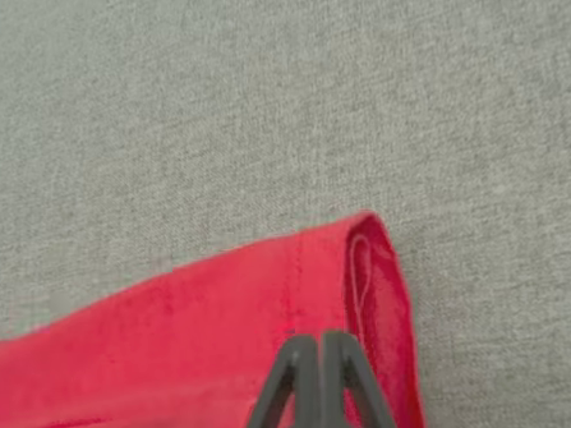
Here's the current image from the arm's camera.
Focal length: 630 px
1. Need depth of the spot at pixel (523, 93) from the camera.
17.0cm.
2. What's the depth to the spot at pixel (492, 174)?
16.4cm.
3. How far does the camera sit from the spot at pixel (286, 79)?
Looks like 21.2cm.
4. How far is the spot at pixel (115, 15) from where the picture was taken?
It's roughly 27.7cm from the lens.
